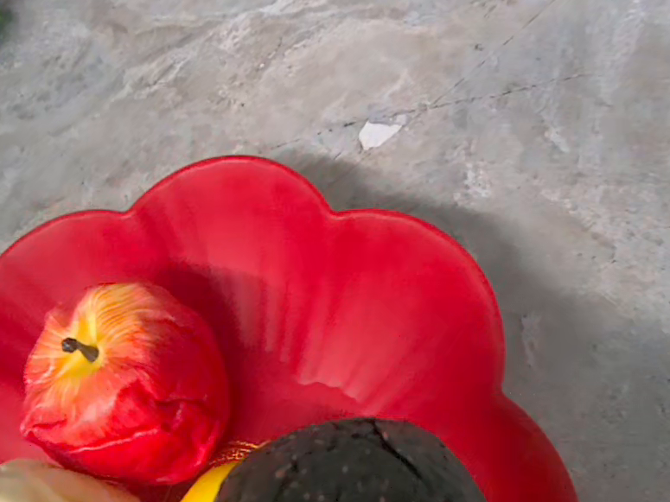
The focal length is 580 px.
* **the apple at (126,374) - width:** 2.8 inches
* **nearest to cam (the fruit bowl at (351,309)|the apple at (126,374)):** the apple
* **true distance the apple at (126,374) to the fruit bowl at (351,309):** 3.5 inches
